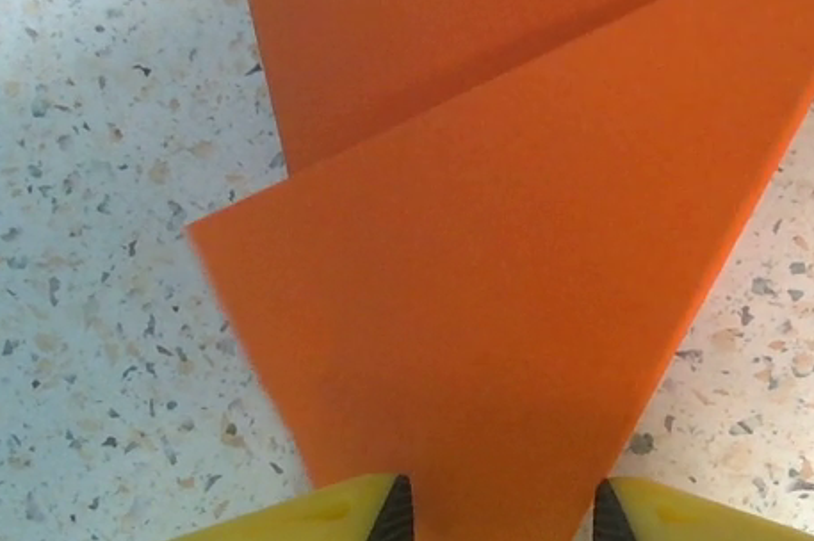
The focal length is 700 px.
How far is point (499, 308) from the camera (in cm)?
10.9
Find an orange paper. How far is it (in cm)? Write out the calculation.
Location: (463, 299)
Opposite edges: (263, 50), (706, 291)
Apparent span = sqrt((706 - 263)**2 + (291 - 50)**2) = 504 px
Real span ~ 8.4 cm
Depth = focal length * real span / apparent span = 700 * 8.4 / 504 = 11.7 cm
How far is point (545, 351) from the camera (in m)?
0.108
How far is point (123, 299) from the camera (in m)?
0.122
